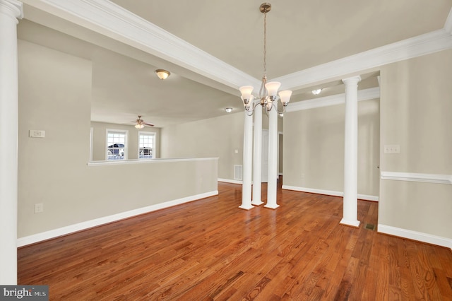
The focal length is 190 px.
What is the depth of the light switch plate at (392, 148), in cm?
282.6
